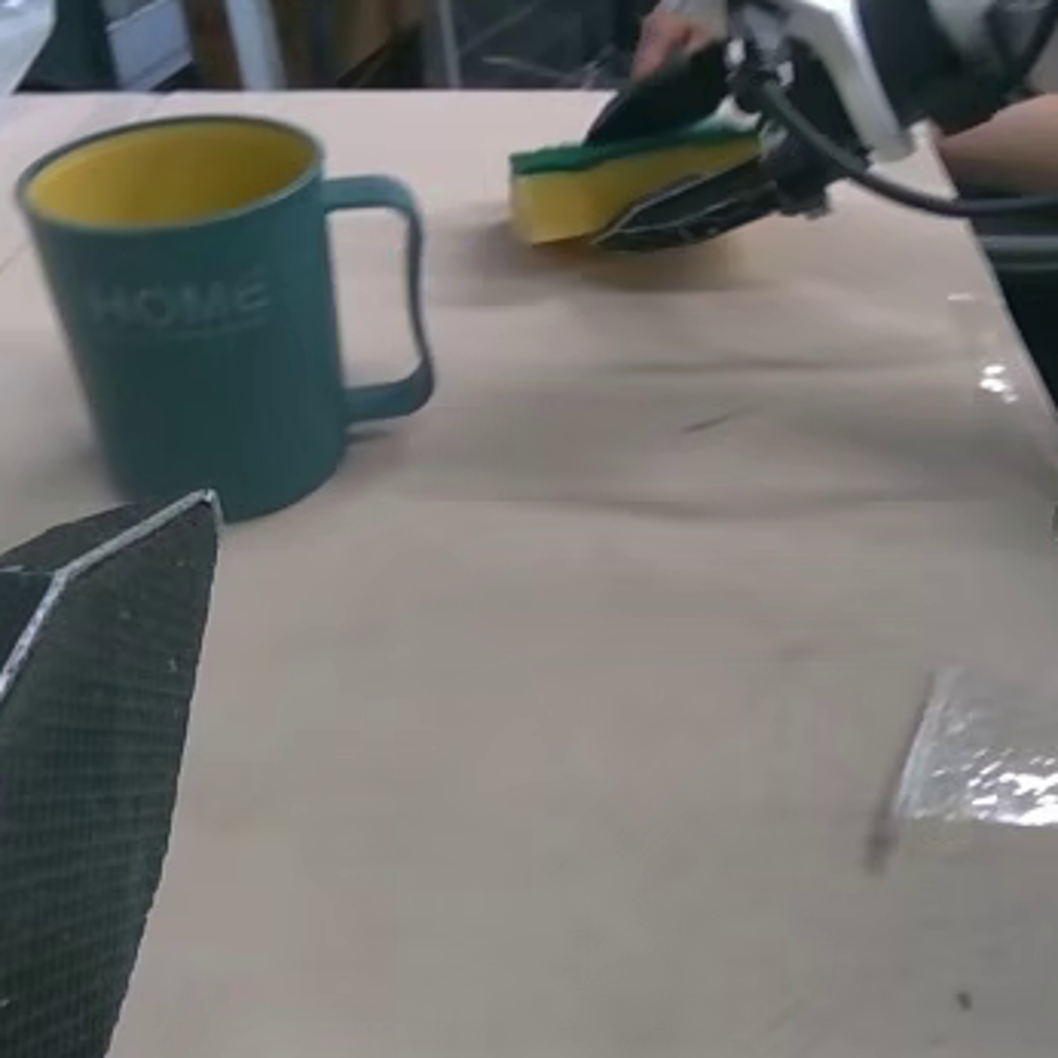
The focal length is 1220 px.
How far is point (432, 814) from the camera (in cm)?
25.9
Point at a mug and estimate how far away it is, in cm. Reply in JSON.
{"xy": [181, 224], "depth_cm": 29.0}
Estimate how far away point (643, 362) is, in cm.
41.1
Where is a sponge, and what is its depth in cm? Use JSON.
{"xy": [570, 191], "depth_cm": 45.7}
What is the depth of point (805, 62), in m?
0.380
